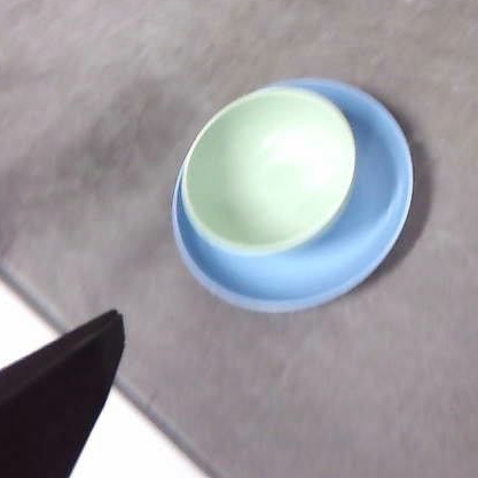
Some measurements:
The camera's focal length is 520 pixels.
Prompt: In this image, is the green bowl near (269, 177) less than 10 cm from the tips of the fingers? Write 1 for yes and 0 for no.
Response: 0

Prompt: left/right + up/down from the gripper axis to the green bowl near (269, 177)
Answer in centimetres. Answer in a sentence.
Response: The alignment correction needed for the green bowl near (269, 177) in the gripper frame is 3.6 cm to the left and 6.5 cm down.

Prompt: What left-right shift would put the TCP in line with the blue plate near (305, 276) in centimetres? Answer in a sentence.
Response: Seen from the wrist camera, the blue plate near (305, 276) is offset from the fingertips by 0.6 cm to the left.

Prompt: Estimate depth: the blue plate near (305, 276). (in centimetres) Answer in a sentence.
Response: The range from the camera to the blue plate near (305, 276) is 39.3 cm.

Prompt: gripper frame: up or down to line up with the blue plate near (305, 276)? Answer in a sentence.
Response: In the tool frame, pointing straight at the blue plate near (305, 276) requires the gripper to move down.

